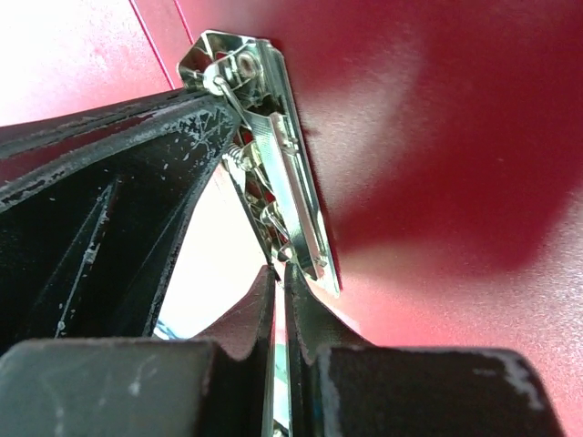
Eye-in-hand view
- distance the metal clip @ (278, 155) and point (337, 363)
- The vector from the metal clip @ (278, 155) to point (337, 363) has a length of 2.8 inches.
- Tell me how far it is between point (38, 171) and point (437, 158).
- Point (437, 158) lies at a distance from point (38, 171) of about 3.2 inches.
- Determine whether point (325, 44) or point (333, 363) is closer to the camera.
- In this photo, of point (325, 44) and point (333, 363), the one closer to the camera is point (333, 363).
